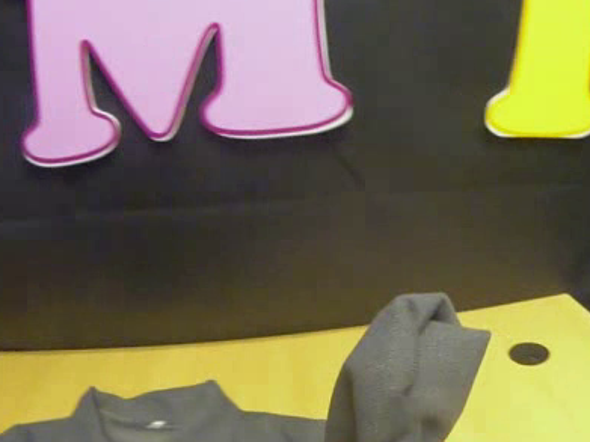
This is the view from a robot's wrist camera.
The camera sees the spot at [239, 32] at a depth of 429 millimeters.
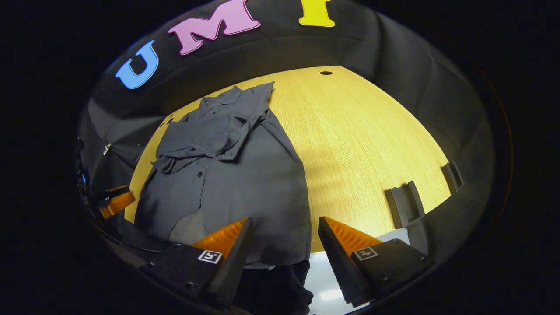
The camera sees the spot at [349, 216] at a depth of 172 millimeters.
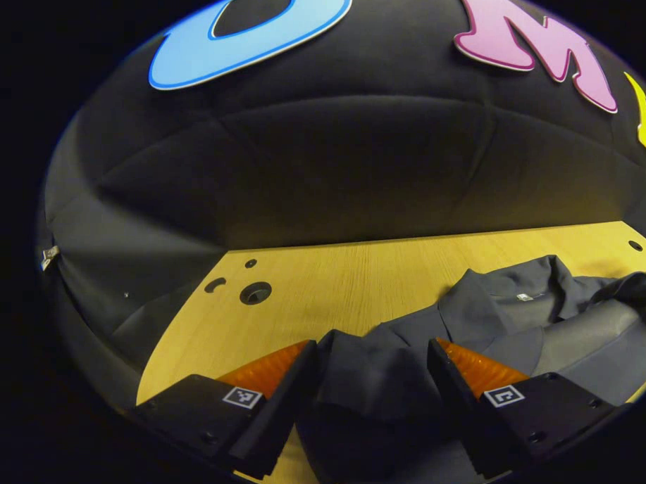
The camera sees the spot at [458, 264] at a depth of 273 millimeters.
